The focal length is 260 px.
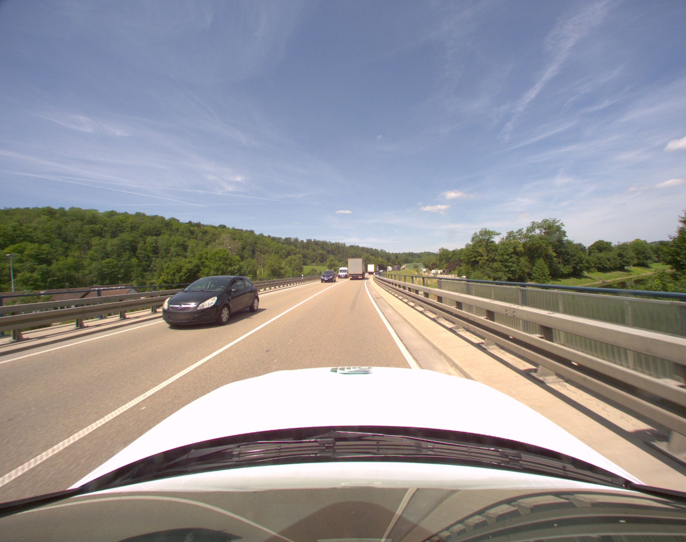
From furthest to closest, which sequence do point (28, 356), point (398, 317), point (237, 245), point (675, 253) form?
1. point (237, 245)
2. point (675, 253)
3. point (398, 317)
4. point (28, 356)

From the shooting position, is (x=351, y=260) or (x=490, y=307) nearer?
(x=490, y=307)

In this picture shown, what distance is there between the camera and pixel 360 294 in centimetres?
1631

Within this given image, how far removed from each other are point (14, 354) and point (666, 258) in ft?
102

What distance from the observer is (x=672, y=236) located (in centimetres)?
1793

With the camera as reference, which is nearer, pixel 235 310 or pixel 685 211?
pixel 235 310

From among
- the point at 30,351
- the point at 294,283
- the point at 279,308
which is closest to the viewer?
the point at 30,351

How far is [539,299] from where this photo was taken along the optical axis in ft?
15.1

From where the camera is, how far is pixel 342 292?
19.1 metres

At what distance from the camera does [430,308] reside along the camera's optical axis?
22.8 feet

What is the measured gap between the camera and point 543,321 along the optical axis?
3120 millimetres

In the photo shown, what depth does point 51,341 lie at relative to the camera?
5.89 metres

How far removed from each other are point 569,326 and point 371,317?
584cm

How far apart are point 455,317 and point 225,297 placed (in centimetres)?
686

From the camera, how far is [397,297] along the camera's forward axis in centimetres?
1298

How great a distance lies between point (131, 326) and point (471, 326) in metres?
8.86

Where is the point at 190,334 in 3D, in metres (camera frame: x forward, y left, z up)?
(6.28, 3.83, -1.56)

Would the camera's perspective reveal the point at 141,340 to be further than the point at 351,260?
No

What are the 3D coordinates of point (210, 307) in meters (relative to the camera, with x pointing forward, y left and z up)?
(7.94, 4.23, -1.16)

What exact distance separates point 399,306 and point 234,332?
238 inches

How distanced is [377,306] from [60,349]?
9.02 m

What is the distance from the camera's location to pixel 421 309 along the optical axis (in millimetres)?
8753

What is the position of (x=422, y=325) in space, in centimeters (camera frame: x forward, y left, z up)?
(643, -187, -138)
